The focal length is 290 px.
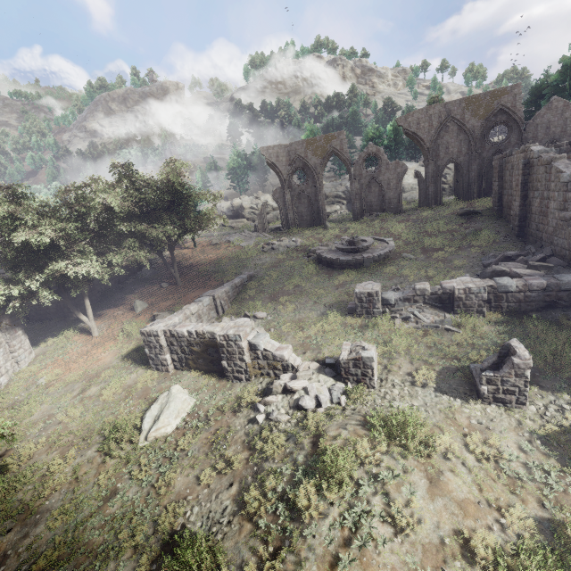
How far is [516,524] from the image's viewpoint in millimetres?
6746

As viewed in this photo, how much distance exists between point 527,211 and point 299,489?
21.8 metres

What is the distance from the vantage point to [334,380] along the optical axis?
11.4 meters

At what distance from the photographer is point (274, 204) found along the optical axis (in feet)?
165

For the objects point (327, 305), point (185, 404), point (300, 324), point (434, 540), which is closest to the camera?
point (434, 540)

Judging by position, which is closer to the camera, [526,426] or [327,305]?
[526,426]

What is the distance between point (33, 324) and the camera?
22.4m

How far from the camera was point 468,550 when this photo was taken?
6.29 metres

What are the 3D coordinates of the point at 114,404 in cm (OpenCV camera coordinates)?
(-786, 548, 1313)

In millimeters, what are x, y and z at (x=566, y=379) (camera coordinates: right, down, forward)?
(9698, 3243, 9836)

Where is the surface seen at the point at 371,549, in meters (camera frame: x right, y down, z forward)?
(1.90, 5.82, 6.30)

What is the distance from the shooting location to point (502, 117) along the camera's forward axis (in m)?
27.0

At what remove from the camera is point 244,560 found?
6562mm

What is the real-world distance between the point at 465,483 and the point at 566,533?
1.93 metres

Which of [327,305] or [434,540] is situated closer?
[434,540]

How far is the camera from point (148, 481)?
9.57 m

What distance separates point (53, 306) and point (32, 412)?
11594 millimetres

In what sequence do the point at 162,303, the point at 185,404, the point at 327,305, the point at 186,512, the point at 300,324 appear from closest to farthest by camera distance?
1. the point at 186,512
2. the point at 185,404
3. the point at 300,324
4. the point at 327,305
5. the point at 162,303

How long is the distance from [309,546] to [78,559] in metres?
6.67

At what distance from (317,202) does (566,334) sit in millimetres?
26758

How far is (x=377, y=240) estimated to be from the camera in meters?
24.6

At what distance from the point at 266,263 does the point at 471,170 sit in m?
23.0

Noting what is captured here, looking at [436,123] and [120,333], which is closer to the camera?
[120,333]
